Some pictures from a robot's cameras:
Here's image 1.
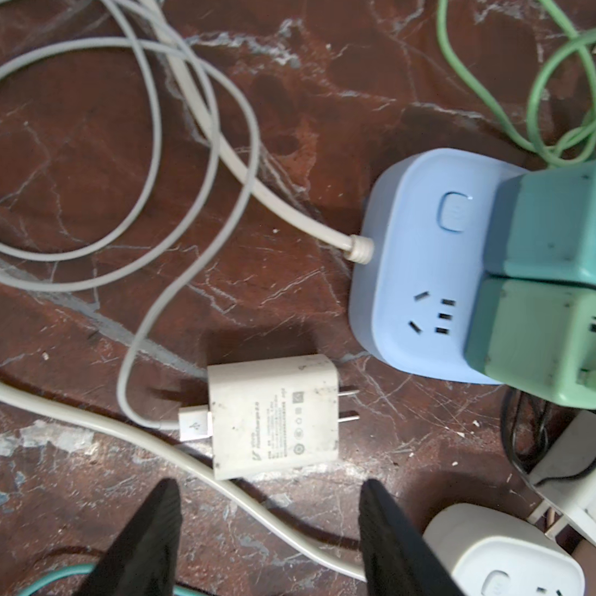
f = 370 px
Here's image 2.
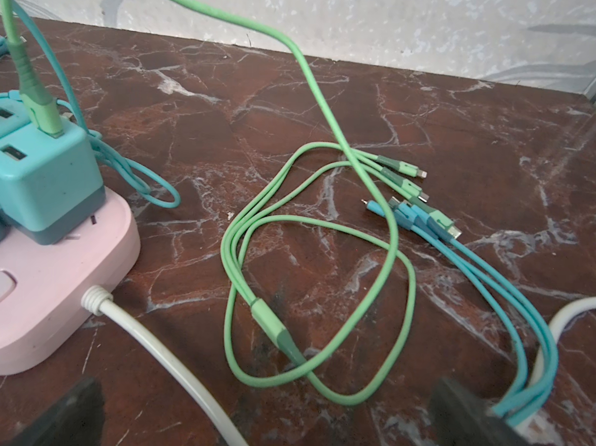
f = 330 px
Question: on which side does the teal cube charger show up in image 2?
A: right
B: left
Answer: B

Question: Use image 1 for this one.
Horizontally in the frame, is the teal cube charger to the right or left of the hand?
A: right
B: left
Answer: A

